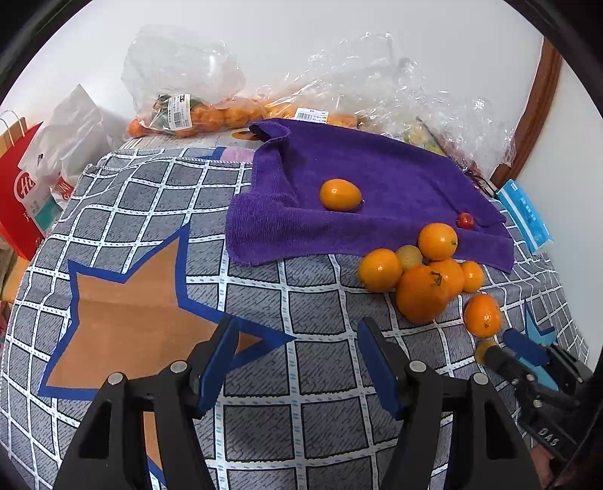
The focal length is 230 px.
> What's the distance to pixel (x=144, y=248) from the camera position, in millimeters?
162
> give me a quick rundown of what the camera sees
A table covered in a grey and white grid-patterned cloth with star shapes holds a purple towel and a group of mostly orange fruits. Clear plastic bags of produce sit along the back edge, with a white bag and a red bag off to the left. Black and blue gripper fingers reach in from the bottom, and another dark robotic device is at the right.
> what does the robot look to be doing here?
It seems to be set up for picking up or sorting the loose fruit on the table.
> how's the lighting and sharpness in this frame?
Bright and evenly lit, mostly sharp
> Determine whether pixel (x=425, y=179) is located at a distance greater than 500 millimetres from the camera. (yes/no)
No
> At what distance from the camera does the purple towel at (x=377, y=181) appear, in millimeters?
278
